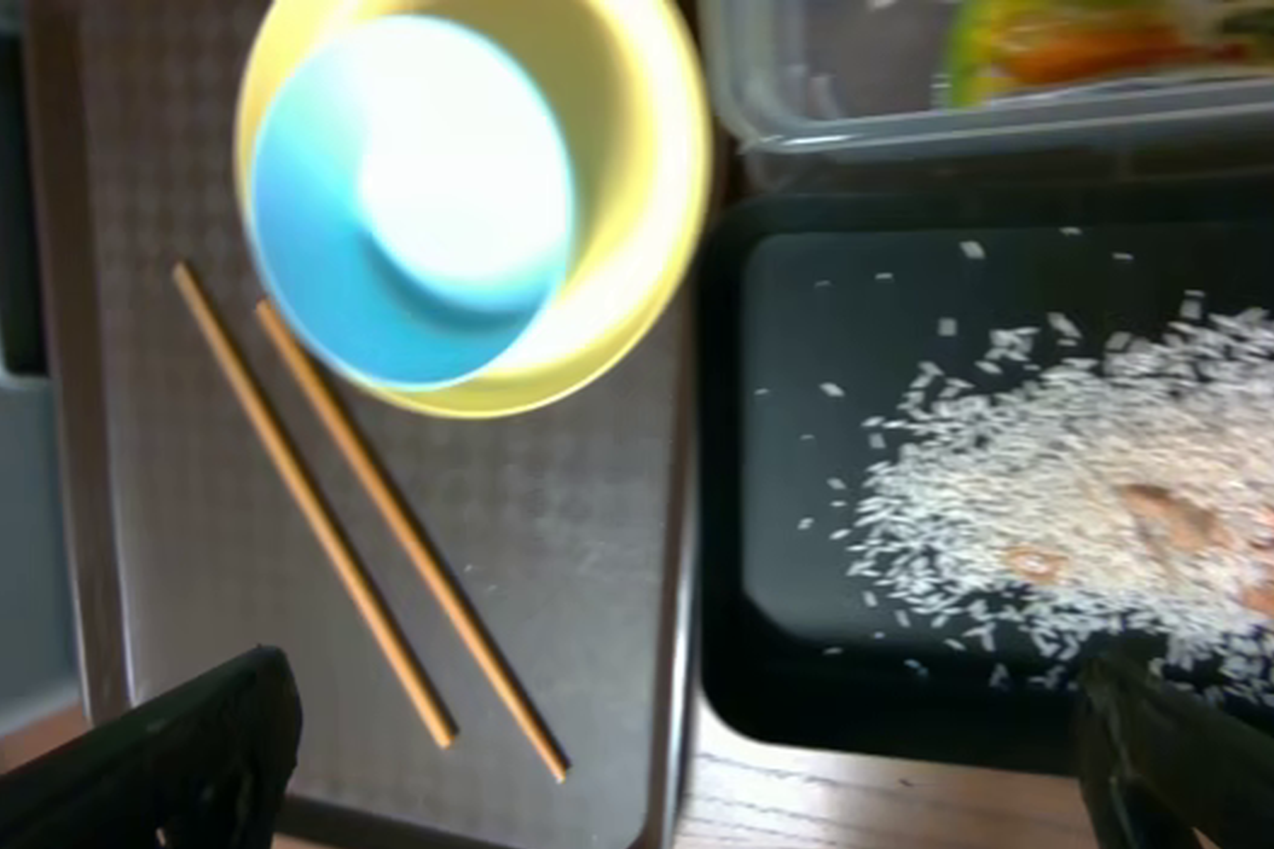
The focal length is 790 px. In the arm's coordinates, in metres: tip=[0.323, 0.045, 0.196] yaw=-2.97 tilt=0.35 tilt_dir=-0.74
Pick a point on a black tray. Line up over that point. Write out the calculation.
Black tray: pixel (835, 274)
Where the gripper would land: (795, 443)
Error right in the picture ≈ 0.012 m
Error up in the picture ≈ 0.062 m
Picture right, in the arm's axes = (cos(yaw), sin(yaw)) = (cos(-2.97), sin(-2.97)) = (-0.985, -0.171)
Picture up, in the arm's axes = (-sin(yaw), cos(yaw)) = (0.171, -0.985)
Move = error right × picture right + error up × picture up = 0.012 × (-0.985, -0.171) + 0.062 × (0.171, -0.985) = (-0.001, -0.063) m
Target = tip + move = (0.323, 0.045) + (-0.001, -0.063) = (0.322, -0.018) m
Distance to move = √((-0.001)² + (-0.063)²) = 0.063 m
Lined up to begin with (within 0.02 m)? 0.063 ≥ 0.02, so no
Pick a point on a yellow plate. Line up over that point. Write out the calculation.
Yellow plate: pixel (603, 49)
Where the gripper would land: (795, 443)
Error right in the picture ≈ -0.071 m
Error up in the picture ≈ 0.140 m
Picture right, in the arm's axes = (cos(yaw), sin(yaw)) = (cos(-2.97), sin(-2.97)) = (-0.985, -0.171)
Picture up, in the arm's axes = (-sin(yaw), cos(yaw)) = (0.171, -0.985)
Move = error right × picture right + error up × picture up = -0.071 × (-0.985, -0.171) + 0.140 × (0.171, -0.985) = (0.094, -0.126) m
Target = tip + move = (0.323, 0.045) + (0.094, -0.126) = (0.417, -0.081) m
Distance to move = √(0.094² + (-0.126)²) = 0.157 m
Lined up to begin with (within 0.02 m)? 0.157 ≥ 0.02, so no
